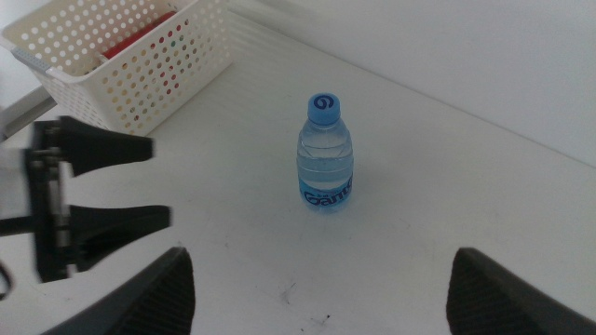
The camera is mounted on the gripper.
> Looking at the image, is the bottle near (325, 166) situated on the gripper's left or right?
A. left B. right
B
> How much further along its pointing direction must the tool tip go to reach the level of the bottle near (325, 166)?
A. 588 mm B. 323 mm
B
